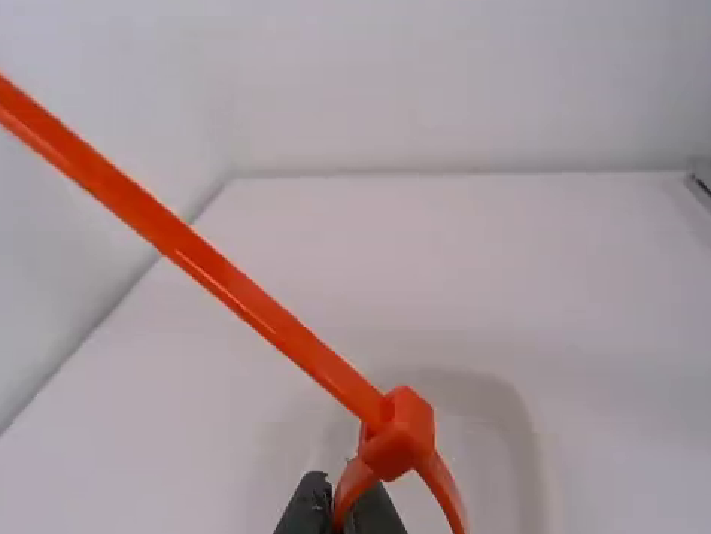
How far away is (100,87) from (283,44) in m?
0.317

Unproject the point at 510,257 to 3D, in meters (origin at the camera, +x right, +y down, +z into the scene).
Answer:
(0.172, -0.010, 0.656)

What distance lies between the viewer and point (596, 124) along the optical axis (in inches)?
32.91

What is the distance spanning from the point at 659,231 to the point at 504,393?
1.236ft

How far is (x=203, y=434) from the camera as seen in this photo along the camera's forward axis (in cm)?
44.0

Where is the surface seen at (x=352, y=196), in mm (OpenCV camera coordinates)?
(-5, -103, 854)

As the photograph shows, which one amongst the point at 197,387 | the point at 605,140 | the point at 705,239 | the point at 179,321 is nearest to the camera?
the point at 197,387

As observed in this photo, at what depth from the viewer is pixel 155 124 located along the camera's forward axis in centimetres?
73.6

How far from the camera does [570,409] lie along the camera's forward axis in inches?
17.36

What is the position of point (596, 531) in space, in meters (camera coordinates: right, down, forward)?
(0.145, 0.159, 0.347)

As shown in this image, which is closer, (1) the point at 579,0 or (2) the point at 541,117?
(1) the point at 579,0

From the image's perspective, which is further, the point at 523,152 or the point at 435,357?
the point at 523,152

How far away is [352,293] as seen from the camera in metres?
0.611

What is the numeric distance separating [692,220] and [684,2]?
28.1cm

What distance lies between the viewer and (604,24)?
0.776m

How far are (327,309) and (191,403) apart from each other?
0.561 feet

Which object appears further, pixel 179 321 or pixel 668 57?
pixel 668 57

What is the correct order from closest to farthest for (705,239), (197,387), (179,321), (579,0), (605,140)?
(197,387)
(179,321)
(705,239)
(579,0)
(605,140)

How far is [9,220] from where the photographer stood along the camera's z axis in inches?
19.42

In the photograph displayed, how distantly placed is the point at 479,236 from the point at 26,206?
0.486 meters

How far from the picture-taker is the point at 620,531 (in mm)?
346

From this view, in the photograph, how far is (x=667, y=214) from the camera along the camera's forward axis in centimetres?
72.6

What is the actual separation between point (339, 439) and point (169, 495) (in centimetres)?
12.4
